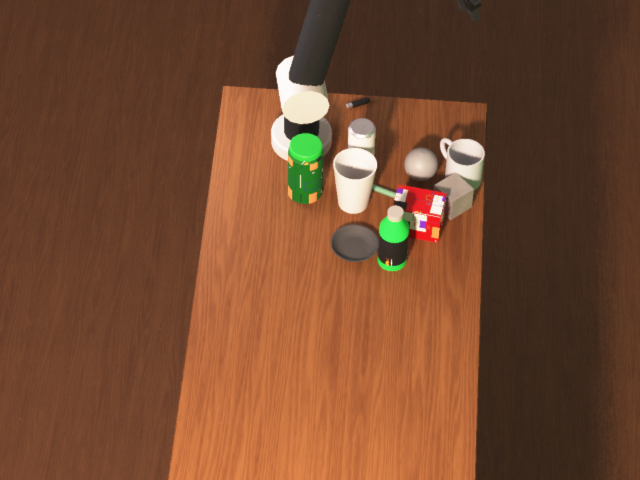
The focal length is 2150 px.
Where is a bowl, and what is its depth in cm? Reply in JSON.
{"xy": [354, 243], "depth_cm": 417.2}
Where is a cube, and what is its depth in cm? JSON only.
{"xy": [455, 195], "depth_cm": 419.0}
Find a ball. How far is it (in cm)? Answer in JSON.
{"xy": [420, 164], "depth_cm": 423.6}
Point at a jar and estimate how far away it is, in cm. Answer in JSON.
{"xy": [305, 168], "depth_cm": 415.2}
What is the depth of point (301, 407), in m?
3.925
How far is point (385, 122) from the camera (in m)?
4.385
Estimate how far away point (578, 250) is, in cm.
511.9
